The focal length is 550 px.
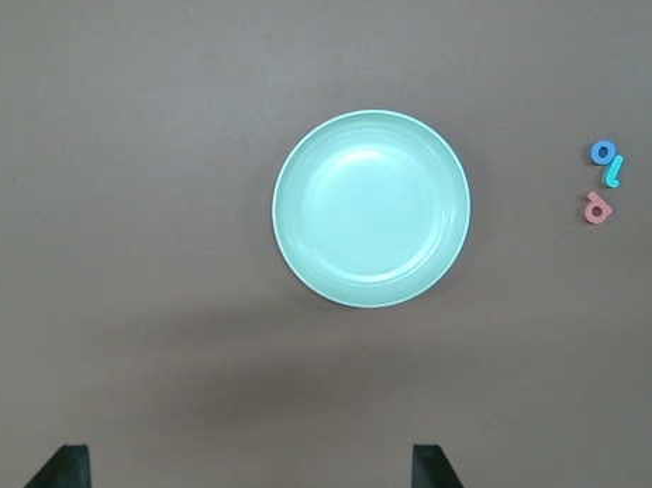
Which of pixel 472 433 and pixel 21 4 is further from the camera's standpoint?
pixel 472 433

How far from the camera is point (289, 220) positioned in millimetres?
550

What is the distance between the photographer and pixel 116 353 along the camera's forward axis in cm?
56.8

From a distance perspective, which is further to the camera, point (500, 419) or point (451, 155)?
point (500, 419)

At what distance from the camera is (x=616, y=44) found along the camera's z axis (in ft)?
1.879

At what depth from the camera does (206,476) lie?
59.2 cm

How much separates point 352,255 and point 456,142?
0.516 feet

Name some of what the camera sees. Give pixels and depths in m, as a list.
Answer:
- green plate (369, 207): 0.566 m

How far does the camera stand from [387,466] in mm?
607

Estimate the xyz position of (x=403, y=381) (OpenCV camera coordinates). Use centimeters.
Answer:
(8.3, 15.0, 59.7)

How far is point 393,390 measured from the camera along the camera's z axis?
597 millimetres

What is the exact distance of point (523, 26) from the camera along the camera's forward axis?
563 millimetres

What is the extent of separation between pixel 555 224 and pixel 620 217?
69 millimetres

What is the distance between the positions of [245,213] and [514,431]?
38.1 centimetres

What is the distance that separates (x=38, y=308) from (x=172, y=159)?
0.214m

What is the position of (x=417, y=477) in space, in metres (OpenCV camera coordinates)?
(0.024, 0.062, 0.146)

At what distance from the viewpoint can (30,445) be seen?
1.874 ft
